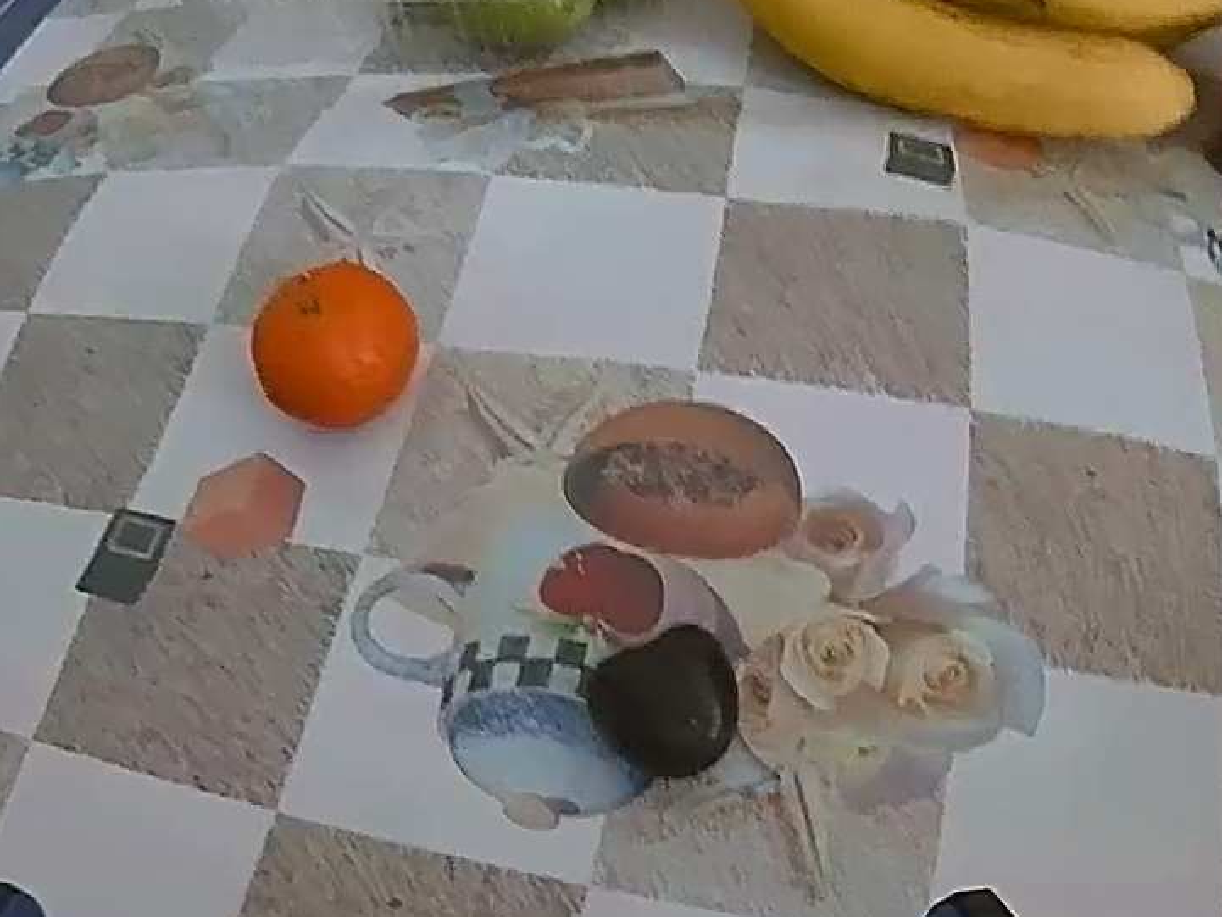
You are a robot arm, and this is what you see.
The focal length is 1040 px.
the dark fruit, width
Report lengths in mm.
27

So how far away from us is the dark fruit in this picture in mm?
187

